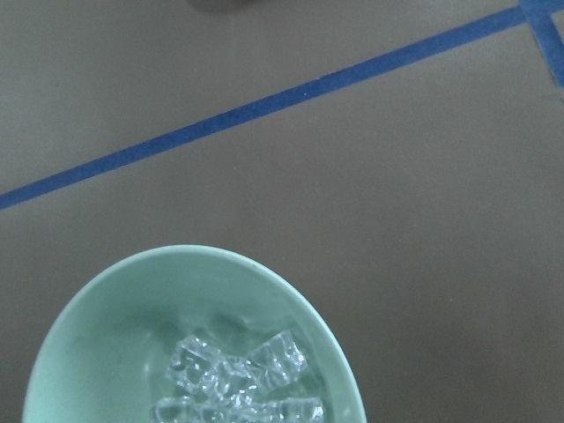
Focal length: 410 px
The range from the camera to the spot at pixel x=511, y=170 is 0.181 metres.
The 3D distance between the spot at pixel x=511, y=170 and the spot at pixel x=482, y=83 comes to 0.044 metres.
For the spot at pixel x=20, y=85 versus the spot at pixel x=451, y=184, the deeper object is the spot at pixel x=20, y=85.
